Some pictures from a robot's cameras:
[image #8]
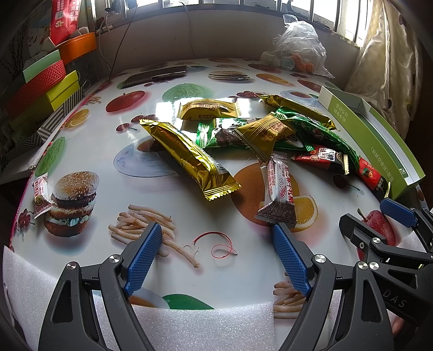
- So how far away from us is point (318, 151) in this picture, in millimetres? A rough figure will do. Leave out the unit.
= 155
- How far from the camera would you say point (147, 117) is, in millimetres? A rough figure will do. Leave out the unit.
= 214
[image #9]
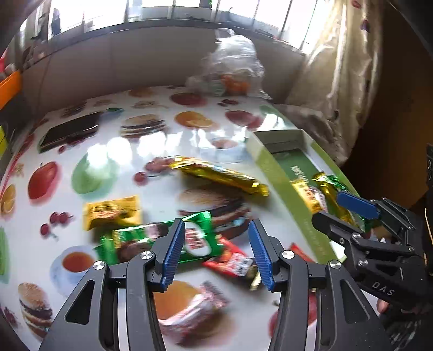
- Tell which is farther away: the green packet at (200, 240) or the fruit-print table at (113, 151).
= fruit-print table
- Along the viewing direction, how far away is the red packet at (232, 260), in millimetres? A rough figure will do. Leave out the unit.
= 156
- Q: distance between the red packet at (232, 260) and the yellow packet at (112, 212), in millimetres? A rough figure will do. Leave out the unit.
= 142
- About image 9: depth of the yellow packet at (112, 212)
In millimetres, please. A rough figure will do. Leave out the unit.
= 159
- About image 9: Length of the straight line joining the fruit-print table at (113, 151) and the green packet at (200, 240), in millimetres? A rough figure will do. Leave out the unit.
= 202
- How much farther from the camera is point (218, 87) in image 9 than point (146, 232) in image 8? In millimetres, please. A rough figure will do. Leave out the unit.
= 314
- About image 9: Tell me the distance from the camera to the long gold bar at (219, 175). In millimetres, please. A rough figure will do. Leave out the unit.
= 218
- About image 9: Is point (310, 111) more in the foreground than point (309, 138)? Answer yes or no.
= No
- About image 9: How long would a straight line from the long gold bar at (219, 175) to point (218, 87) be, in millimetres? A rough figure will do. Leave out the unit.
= 318
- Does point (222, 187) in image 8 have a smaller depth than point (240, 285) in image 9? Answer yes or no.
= Yes
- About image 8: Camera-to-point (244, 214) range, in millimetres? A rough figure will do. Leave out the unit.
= 128
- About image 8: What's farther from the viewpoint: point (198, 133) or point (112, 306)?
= point (198, 133)
